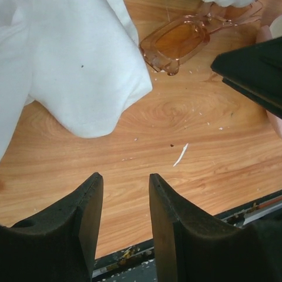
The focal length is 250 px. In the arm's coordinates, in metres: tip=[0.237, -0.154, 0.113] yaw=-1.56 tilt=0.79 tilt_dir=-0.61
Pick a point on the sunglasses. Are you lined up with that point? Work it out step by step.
Sunglasses: pixel (179, 38)
Where the gripper would land if lowered vertically: (69, 138)
Gap right in the image ≈ 0.121 m
Gap up in the image ≈ 0.098 m
Image right, in the arm's axes = (cos(yaw), sin(yaw)) = (cos(-1.56), sin(-1.56)) = (0.011, -1.000)
Image up, in the arm's axes = (-sin(yaw), cos(yaw)) = (1.000, 0.011)
Move = gap right · image right + gap up · image up = 0.121 · (0.011, -1.000) + 0.098 · (1.000, 0.011) = (0.099, -0.120) m
Goal = tip + move = (0.237, -0.154) + (0.099, -0.120) = (0.336, -0.274) m
Distance to move = √(0.099² + (-0.120)²) = 0.156 m
Lined up (within 0.02 m)? 0.156 ≥ 0.02, so no
